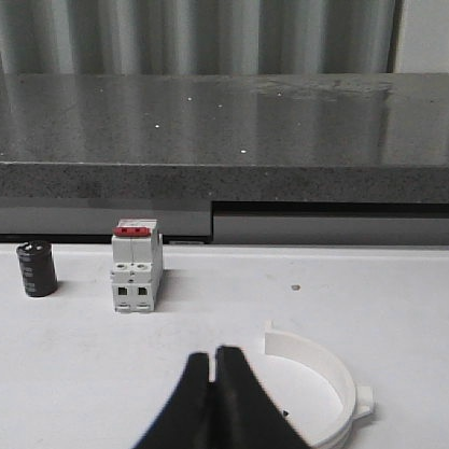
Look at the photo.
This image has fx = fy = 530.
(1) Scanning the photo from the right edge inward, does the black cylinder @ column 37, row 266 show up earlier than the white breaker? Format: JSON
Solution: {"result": "no"}
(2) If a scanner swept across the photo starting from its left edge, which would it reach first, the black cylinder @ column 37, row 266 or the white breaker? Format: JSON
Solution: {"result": "the black cylinder"}
